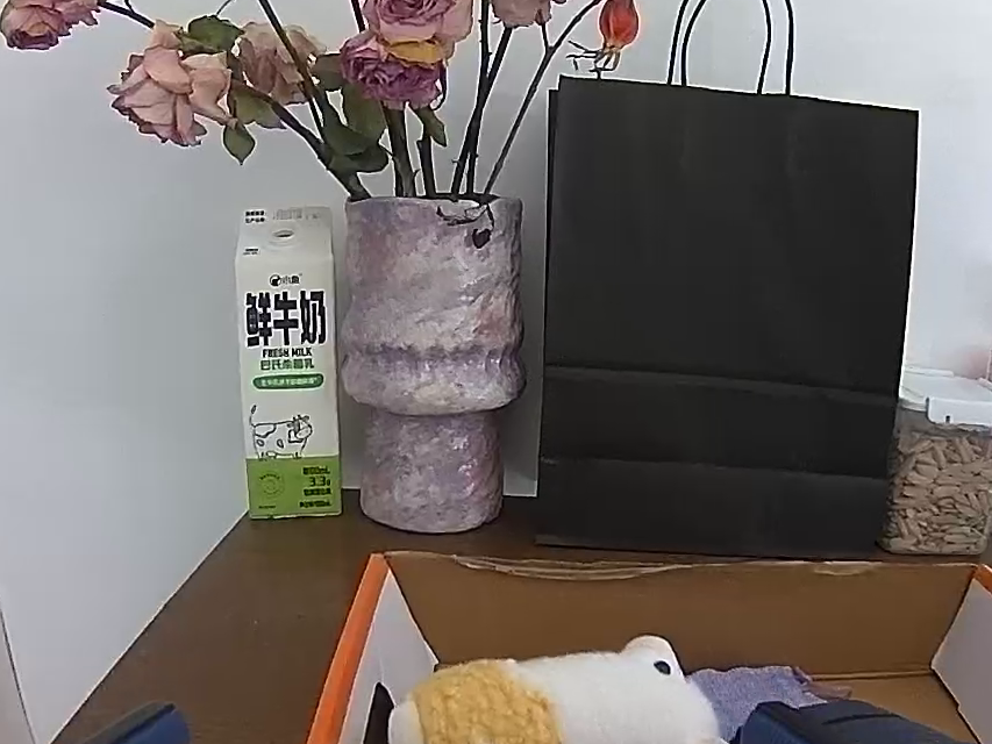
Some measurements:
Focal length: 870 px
Prompt: Sanity check: how long is the milk carton really (centimetres)?
Response: 23.1 cm.

Prompt: The milk carton less wide than 16 cm? Answer yes or no.
Response: Yes.

Prompt: Tell me which of the cardboard box at (941, 643) and the milk carton sits nearer to the lens.
Response: The cardboard box.

